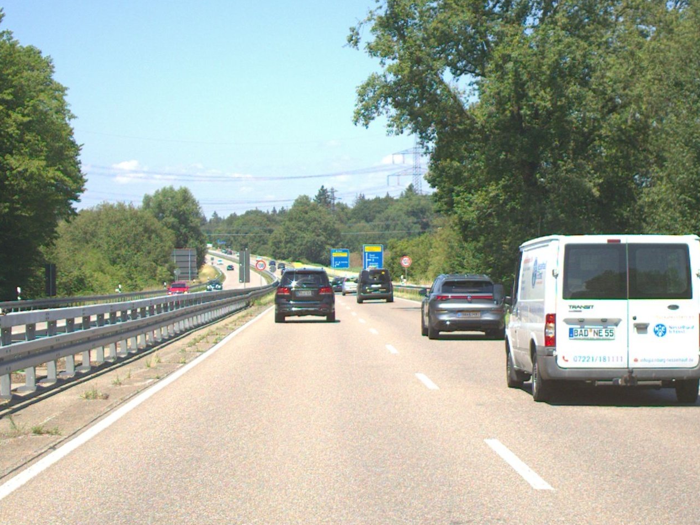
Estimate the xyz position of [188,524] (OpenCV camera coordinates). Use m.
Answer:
(-1.00, 1.61, 11.67)

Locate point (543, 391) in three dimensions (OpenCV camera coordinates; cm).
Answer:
(244, 161, 2389)

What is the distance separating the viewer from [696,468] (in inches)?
609

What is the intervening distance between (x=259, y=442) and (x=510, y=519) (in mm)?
6087

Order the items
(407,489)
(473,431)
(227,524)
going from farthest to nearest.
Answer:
1. (473,431)
2. (407,489)
3. (227,524)

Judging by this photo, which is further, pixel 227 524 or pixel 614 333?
pixel 614 333

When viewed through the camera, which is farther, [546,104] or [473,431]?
[546,104]

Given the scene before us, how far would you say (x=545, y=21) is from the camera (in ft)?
261

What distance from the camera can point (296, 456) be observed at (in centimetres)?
1634

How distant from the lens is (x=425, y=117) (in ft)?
257

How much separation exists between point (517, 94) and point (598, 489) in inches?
2300

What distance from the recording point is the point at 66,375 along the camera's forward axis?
26.6 meters

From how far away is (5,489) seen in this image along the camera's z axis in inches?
538

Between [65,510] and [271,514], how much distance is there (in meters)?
1.36

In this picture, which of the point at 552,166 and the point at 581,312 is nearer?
the point at 581,312

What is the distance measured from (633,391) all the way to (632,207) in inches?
2234

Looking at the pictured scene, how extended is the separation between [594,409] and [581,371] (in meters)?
2.15

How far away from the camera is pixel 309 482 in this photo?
14115 mm

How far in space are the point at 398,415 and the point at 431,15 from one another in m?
53.4

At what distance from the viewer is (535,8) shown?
239 feet

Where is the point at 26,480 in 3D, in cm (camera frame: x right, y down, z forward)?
(-245, 164, 1431)

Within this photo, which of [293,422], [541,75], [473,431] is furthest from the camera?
[541,75]

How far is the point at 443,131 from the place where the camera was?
78.5 meters
